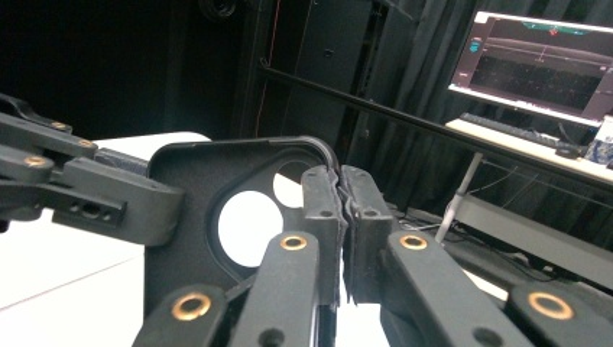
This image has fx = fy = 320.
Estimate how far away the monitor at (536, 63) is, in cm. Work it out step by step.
Real span ≈ 36.2 cm
Endpoints: (527, 111), (546, 21)
Span in the image = √((546 − 527)² + (111 − 21)²) = 92 px
Depth = focal length × real span ÷ span in the image = 320 × 36.2 ÷ 92 = 125.9 cm
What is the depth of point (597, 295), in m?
1.62
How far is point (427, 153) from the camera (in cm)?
201.9
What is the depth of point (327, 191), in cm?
8.8
